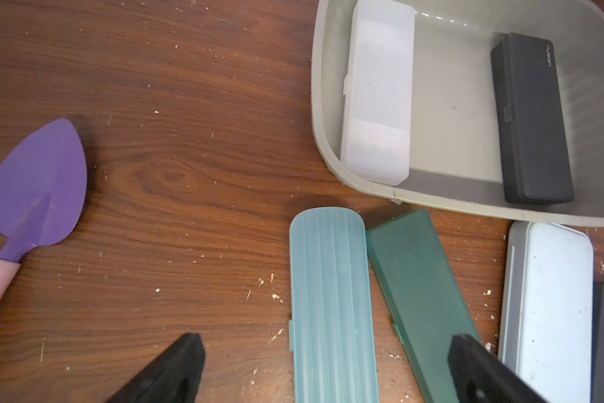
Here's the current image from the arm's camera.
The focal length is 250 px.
Up or down in image to aim the fingers at the storage box at (473, 2):
up
the storage box at (473, 2) lateral side vs the fingertips:
right
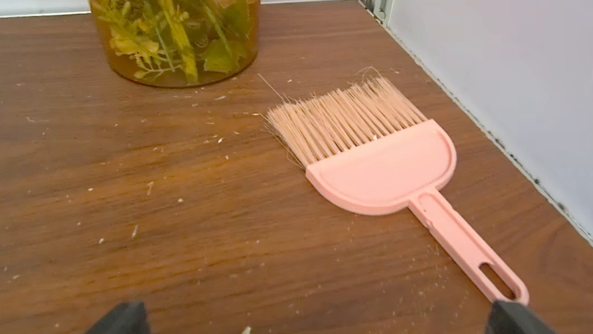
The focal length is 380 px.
the pink handle lateral side vs the fingertips:
right
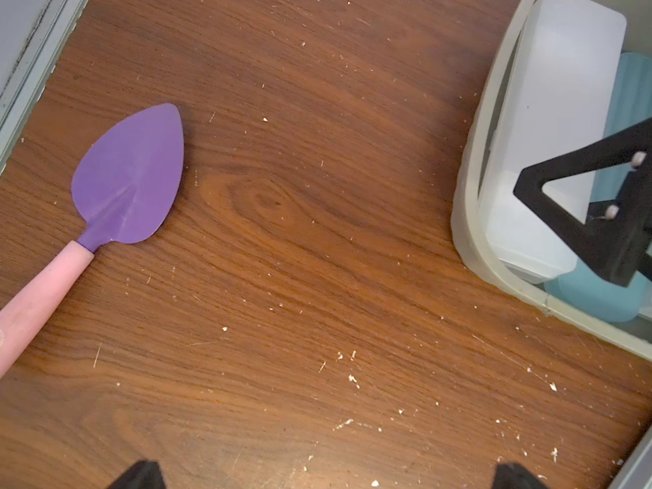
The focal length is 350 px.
the toy trowel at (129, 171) lateral side vs the fingertips:
left
